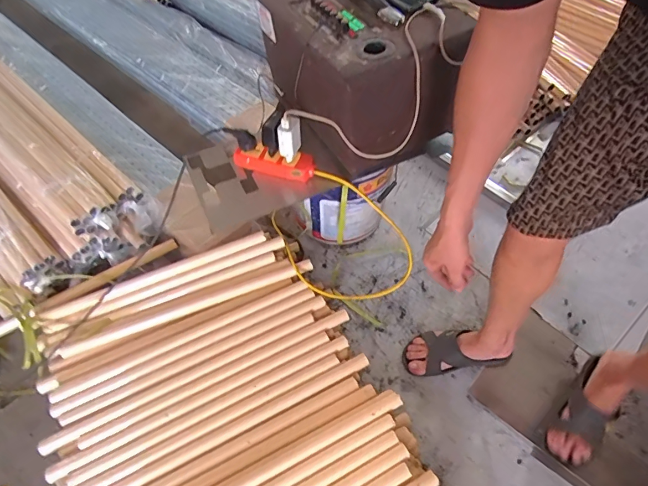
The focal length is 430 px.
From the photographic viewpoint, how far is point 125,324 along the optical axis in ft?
3.143

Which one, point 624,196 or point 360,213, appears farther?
point 360,213

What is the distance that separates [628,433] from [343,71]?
923 millimetres

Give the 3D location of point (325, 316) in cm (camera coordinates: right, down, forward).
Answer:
(0.4, 16.5, 95.5)

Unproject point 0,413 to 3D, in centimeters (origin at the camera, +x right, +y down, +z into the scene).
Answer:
(-69.4, 36.5, 91.6)

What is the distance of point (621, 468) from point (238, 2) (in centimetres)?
180.8

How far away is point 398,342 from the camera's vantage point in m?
1.010

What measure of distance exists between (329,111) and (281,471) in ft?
2.182

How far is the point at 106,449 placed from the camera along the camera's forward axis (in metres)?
0.814

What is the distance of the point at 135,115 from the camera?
1.375 meters

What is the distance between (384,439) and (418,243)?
54.5 centimetres

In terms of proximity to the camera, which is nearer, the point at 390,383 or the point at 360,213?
the point at 390,383

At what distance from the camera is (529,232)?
2.015 ft

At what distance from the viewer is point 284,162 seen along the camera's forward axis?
811 millimetres

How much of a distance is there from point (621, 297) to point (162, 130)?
1.365 m

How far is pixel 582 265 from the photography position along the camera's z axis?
42.70 inches

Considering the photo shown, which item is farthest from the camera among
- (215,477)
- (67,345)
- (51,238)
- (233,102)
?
(233,102)

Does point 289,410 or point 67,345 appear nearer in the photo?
point 289,410

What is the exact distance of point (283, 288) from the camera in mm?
1005

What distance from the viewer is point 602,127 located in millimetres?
514

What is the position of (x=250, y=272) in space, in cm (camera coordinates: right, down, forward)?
(-17.6, 7.0, 101.4)

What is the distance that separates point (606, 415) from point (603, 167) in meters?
0.548

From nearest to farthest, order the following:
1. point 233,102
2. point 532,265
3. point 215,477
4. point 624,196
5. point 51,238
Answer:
point 624,196
point 532,265
point 215,477
point 51,238
point 233,102
